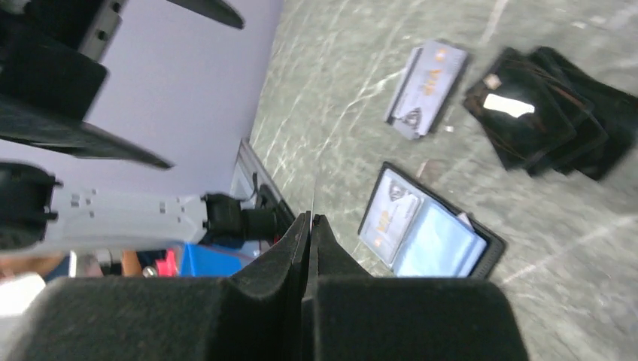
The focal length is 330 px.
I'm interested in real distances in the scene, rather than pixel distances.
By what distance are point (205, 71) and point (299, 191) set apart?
359mm

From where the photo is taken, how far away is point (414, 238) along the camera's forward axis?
1.094 feet

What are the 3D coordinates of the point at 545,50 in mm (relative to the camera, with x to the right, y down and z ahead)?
(168, -98, 247)

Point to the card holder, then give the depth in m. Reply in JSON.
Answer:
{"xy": [430, 235], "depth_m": 0.316}

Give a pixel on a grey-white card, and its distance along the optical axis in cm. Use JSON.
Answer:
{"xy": [425, 86], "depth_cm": 33.1}

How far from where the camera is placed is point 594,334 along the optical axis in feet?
0.701

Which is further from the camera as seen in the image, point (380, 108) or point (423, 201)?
point (380, 108)

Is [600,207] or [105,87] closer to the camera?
[600,207]

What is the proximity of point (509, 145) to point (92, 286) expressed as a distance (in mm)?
288

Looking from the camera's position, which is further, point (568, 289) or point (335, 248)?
point (568, 289)

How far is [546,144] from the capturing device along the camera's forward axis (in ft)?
0.781

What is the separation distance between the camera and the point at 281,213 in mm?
604

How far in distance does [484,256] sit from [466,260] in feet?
0.050

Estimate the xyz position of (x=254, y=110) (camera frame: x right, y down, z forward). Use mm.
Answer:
(-173, -168, 803)

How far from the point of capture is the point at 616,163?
8.19 inches

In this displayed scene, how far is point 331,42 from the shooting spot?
506mm

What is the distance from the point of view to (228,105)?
76.7 cm

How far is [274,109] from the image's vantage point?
2.214ft

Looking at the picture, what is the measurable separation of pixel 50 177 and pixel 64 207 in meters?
0.044
